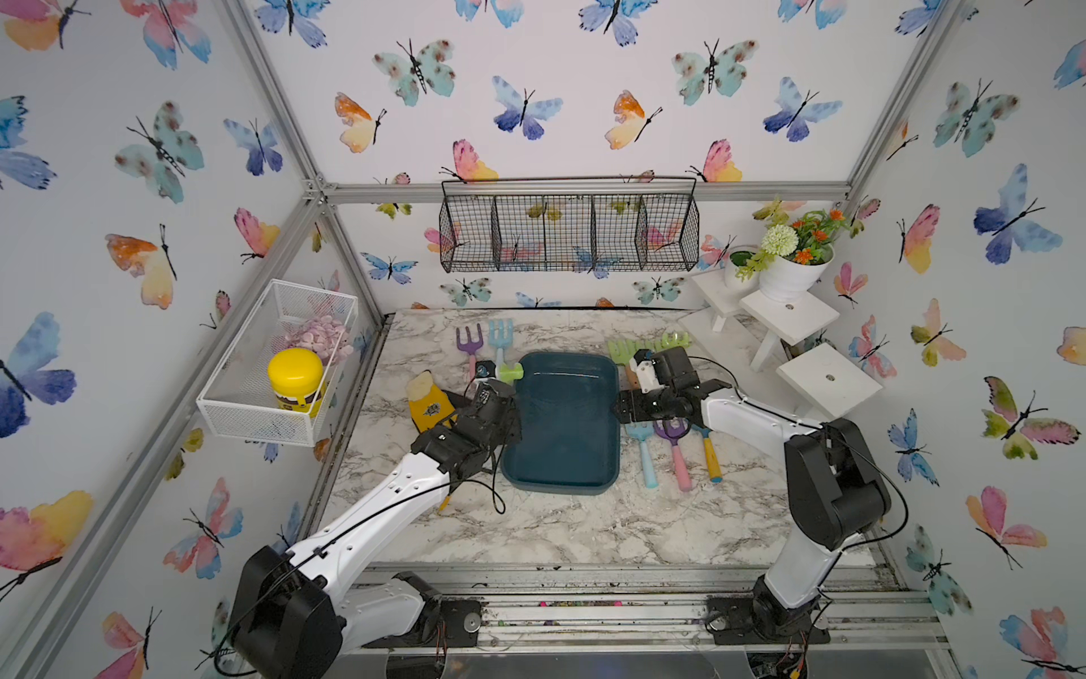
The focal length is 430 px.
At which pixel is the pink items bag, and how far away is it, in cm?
(326, 335), 70.4 cm
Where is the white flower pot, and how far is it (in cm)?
(789, 280), 89.0 cm
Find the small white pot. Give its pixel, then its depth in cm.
(739, 253), 106.3 cm
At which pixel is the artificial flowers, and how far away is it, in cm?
(807, 240), 84.1 cm
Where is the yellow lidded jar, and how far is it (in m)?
(296, 373), 0.643 m
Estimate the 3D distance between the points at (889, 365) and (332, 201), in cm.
124.2
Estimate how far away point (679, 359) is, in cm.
75.7
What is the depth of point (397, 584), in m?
0.639
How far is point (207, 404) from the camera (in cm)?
59.2
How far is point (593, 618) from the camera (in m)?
0.764
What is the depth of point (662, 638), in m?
0.744
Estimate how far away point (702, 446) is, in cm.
97.1
